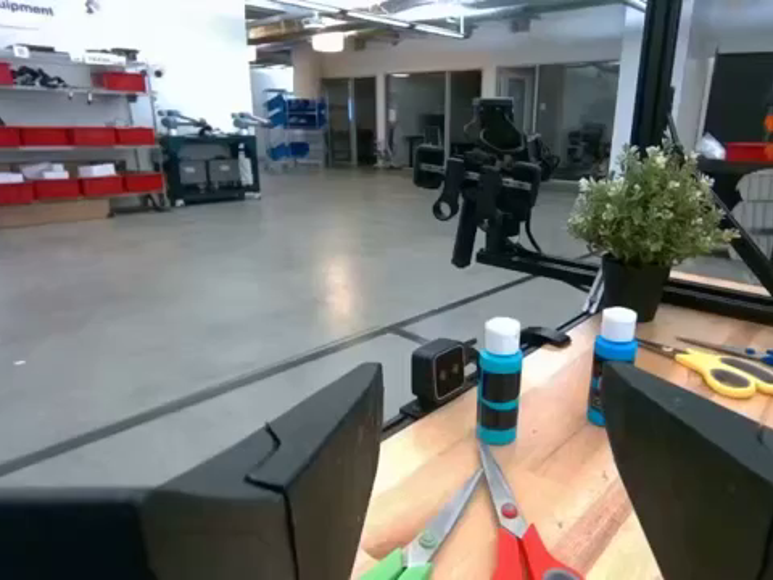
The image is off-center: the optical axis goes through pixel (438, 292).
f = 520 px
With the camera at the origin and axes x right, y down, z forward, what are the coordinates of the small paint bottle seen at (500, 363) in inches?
(1.8, 2.2, 15.6)
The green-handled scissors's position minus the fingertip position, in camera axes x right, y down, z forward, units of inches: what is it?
(-0.9, 5.2, 7.6)
